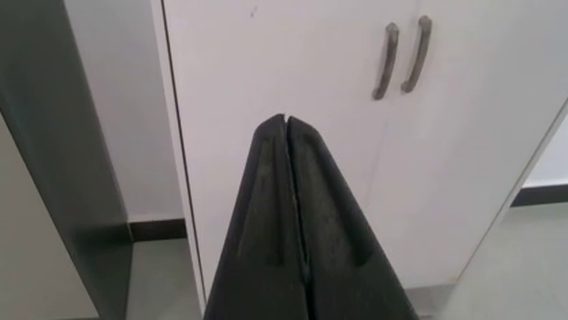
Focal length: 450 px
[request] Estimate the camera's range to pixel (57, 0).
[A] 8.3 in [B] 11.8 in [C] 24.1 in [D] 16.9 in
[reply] [C] 24.1 in
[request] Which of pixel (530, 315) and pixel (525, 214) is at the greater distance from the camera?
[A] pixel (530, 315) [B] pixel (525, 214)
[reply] [B] pixel (525, 214)
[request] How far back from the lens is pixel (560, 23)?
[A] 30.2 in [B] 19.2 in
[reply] [B] 19.2 in
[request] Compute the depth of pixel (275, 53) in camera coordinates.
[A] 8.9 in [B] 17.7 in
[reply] [B] 17.7 in
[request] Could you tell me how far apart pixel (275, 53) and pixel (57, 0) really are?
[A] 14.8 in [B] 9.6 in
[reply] [A] 14.8 in
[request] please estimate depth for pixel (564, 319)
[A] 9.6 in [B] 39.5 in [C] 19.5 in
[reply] [B] 39.5 in
